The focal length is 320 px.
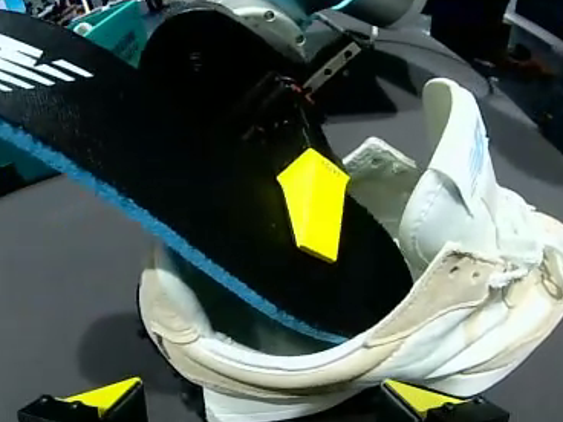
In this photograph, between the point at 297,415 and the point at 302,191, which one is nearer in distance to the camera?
the point at 302,191

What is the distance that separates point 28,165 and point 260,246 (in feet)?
1.28

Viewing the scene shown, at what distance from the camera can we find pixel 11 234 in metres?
0.28

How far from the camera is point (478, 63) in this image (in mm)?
2575

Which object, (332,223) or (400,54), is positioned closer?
(332,223)

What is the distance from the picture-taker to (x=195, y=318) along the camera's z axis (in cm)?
10.9

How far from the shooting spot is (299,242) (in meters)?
0.11

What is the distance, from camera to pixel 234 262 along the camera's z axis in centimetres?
8.8

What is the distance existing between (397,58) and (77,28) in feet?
1.81

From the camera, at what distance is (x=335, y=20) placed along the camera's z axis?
673mm

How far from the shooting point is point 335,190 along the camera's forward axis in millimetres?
129

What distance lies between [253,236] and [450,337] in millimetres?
93

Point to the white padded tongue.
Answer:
(458, 156)

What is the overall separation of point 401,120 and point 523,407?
316 millimetres

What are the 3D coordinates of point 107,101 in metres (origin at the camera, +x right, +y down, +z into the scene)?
(-0.054, -0.037, 0.089)

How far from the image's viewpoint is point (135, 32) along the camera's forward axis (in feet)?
1.56

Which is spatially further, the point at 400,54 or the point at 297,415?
the point at 400,54

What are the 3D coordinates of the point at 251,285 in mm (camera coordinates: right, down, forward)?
(-8, 20, 88)
